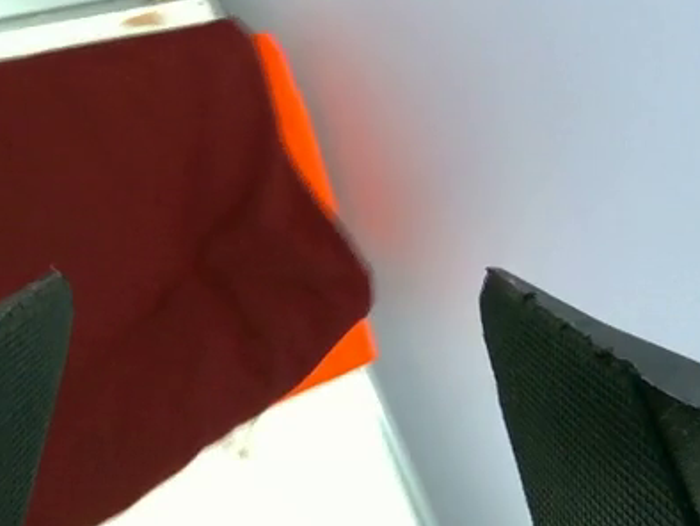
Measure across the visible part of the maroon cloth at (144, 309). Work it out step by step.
Real size ≈ 22.7 cm
Edge pixels: (37, 56), (203, 447)
Size in pixels = √((203 - 37)² + (447 - 56)²) = 425 px
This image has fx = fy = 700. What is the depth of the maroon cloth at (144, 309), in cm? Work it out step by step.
Depth = focal length · real size / size in pixels = 700 · 22.7 / 425 = 37.4 cm
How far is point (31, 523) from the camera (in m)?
0.30
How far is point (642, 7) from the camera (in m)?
0.30
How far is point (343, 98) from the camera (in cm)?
45.3
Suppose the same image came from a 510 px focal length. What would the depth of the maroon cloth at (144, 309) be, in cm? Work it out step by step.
Depth = focal length · real size / size in pixels = 510 · 22.7 / 425 = 27.2 cm
